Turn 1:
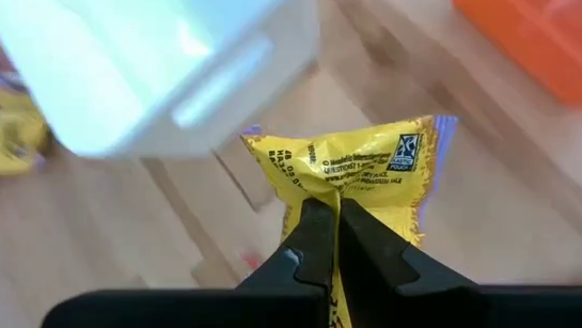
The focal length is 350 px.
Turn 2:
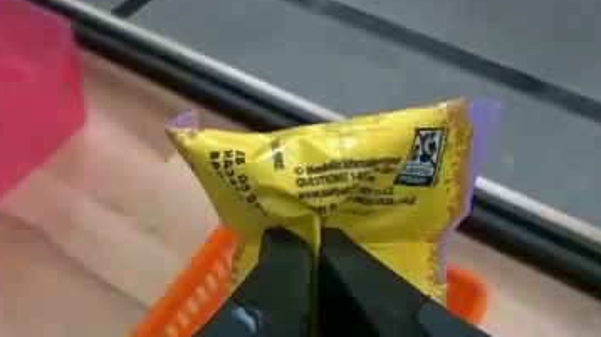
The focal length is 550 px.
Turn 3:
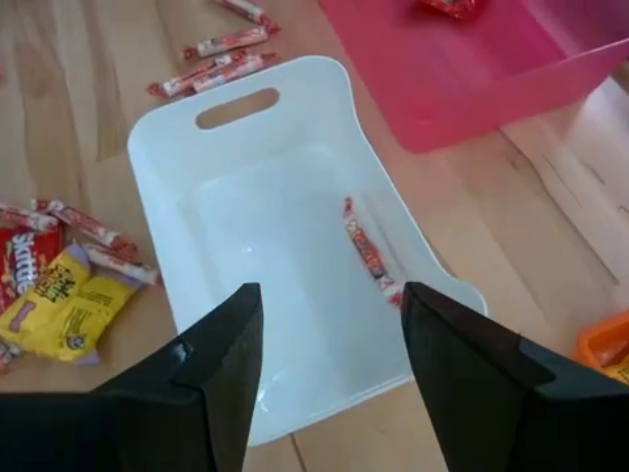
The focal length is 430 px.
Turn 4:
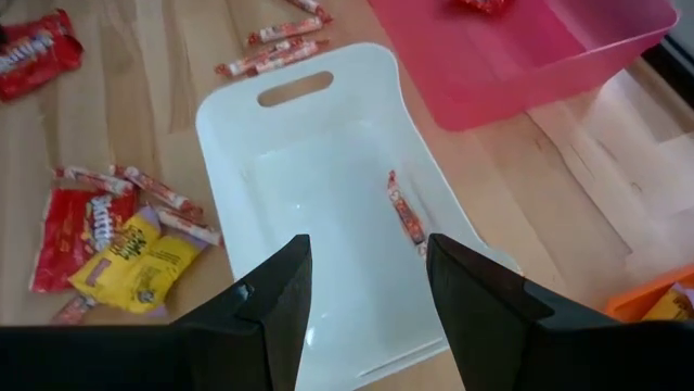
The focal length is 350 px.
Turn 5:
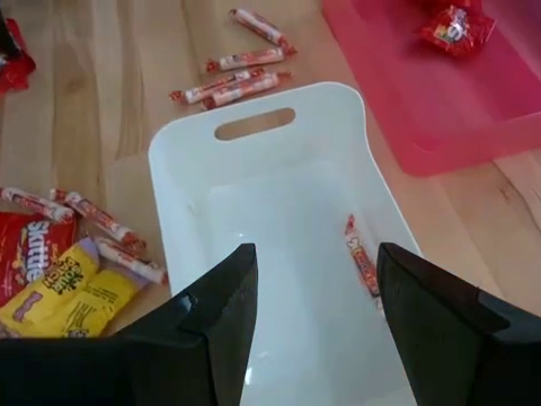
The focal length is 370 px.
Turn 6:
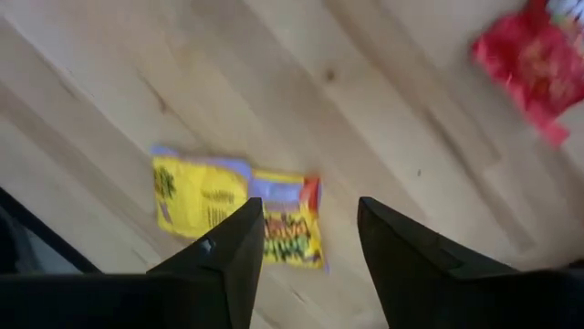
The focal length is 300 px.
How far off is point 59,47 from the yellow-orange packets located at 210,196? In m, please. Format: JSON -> {"answer_m": 0.148}
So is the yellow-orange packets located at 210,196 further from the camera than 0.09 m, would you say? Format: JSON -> {"answer": true}
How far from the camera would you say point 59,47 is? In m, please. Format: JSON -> {"answer_m": 0.207}
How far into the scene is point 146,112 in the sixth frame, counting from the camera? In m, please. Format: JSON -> {"answer_m": 0.215}
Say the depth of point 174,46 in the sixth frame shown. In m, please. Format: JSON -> {"answer_m": 0.193}
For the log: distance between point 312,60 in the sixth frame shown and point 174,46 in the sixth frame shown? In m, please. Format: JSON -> {"answer_m": 0.091}
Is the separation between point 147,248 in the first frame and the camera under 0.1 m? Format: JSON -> {"answer": false}
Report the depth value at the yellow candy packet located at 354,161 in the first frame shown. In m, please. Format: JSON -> {"answer_m": 0.103}
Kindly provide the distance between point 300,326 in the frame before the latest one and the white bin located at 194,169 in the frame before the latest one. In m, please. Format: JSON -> {"answer_m": 0.132}
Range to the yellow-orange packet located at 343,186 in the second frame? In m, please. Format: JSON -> {"answer_m": 0.105}
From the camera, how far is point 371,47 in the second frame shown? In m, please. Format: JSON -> {"answer_m": 1.664}
